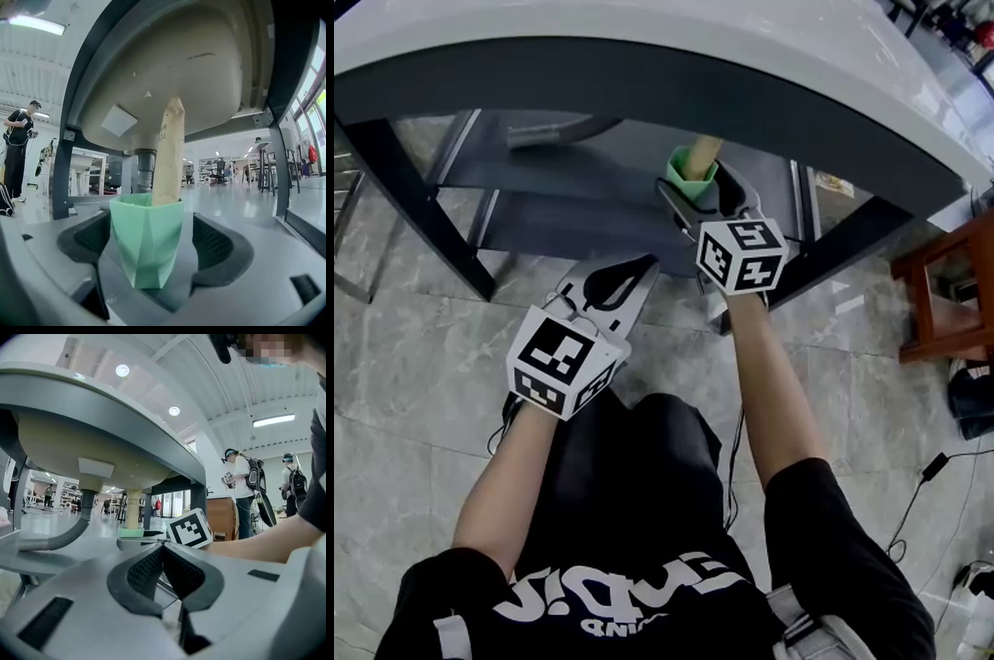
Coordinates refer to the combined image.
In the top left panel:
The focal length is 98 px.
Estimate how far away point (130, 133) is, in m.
0.221
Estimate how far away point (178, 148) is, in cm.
9.6
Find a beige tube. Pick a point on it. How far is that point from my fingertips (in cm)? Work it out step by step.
Where the fingertips would meet: at (146, 212), depth ~ 10.7 cm
Beige tube: at (169, 151), depth ~ 9.5 cm
Ahead = object depth - fingertip depth = 9.5 - 10.7 = -1.2 cm
Right of the fingertips ~ 2.3 cm
Down from the fingertips ~ -6.7 cm
Distance = sqrt(ahead**2 + right**2 + down**2) = sqrt((-1.2)**2 + 2.3**2 + (-6.7)**2) = 7.2 cm
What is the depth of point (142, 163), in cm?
23.1
